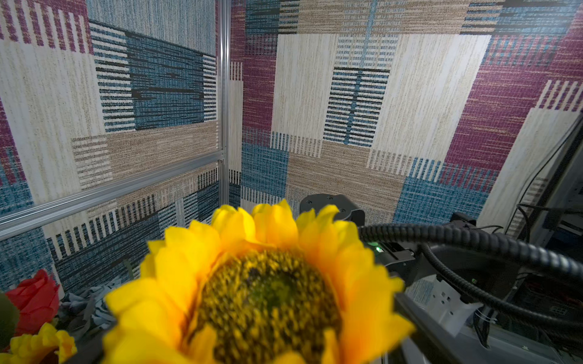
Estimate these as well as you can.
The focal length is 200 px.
Prompt: Operator question: is the small sunflower at (49, 346) on the right of the gripper?
A) Yes
B) No
Response: B

Prompt: To aim the TCP right at the small sunflower at (49, 346), is that up or down in the image?
A) down
B) up
Response: A

Prompt: After a 2 cm push forward along its pointing axis, is the end effector still shy of the small sunflower at (49, 346)?
A) No
B) Yes
Response: B

